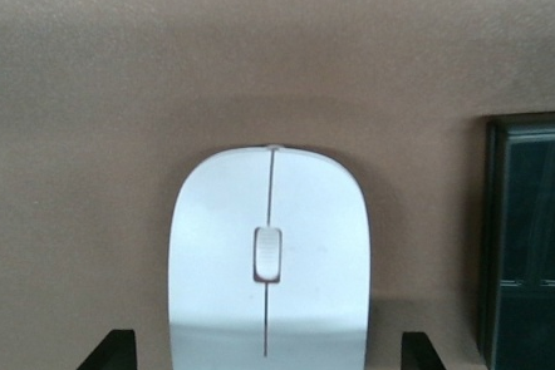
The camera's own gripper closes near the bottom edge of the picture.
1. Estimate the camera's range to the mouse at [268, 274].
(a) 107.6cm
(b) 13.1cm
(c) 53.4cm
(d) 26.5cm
b
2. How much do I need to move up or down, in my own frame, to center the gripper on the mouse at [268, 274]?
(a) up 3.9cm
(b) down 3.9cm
a
